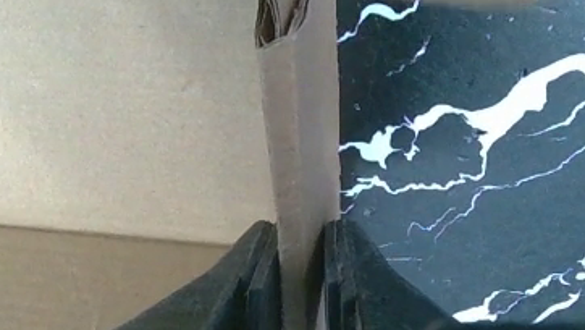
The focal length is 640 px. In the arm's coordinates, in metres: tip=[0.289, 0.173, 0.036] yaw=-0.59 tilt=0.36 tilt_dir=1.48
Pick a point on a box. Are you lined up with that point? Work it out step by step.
Box: at (50, 52)
Where the gripper would land: (302, 226)
Offset right in the picture ≈ -0.065 m
Offset up in the picture ≈ 0.032 m
Picture right, in the arm's axes = (cos(yaw), sin(yaw)) = (cos(-0.59), sin(-0.59)) = (0.831, -0.556)
Picture up, in the arm's axes = (-sin(yaw), cos(yaw)) = (0.556, 0.831)
Move = offset right · picture right + offset up · picture up = -0.065 · (0.831, -0.556) + 0.032 · (0.556, 0.831) = (-0.036, 0.063) m
Goal = tip + move = (0.289, 0.173) + (-0.036, 0.063) = (0.253, 0.236) m
Length of the move = √((-0.036)² + 0.063²) = 0.073 m
Lined up (within 0.02 m)? 0.073 ≥ 0.02, so no
